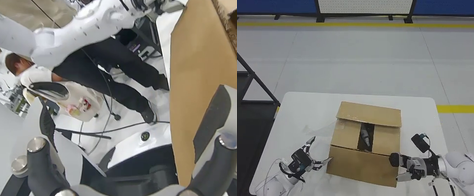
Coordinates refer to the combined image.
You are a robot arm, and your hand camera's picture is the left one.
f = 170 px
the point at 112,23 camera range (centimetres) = 49
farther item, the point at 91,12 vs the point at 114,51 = point at 114,51
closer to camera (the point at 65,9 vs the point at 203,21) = point at 203,21
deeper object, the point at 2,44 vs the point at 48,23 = point at 48,23
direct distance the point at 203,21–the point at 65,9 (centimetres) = 87
